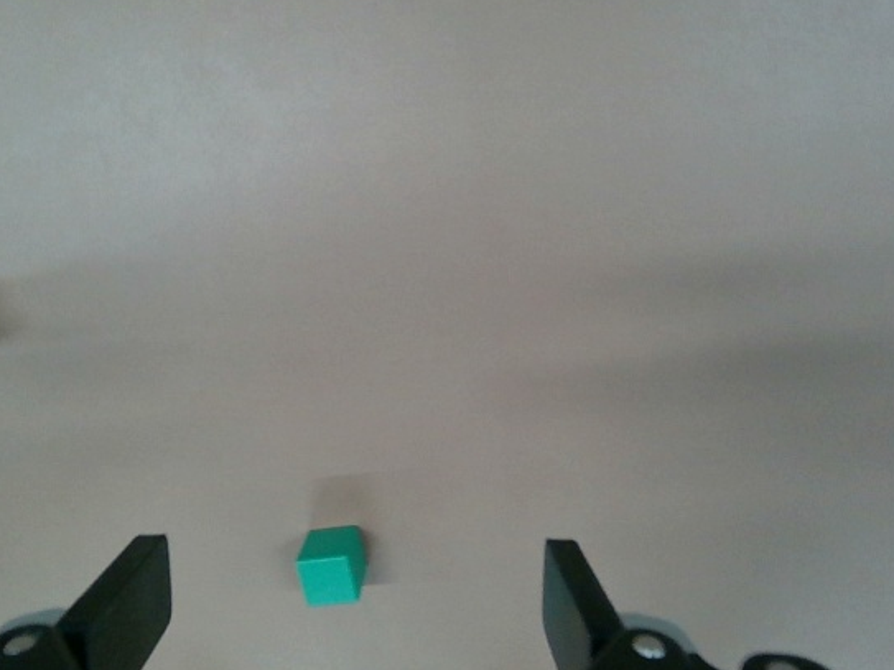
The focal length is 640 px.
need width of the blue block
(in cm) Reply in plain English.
It measures about 6.4 centimeters.

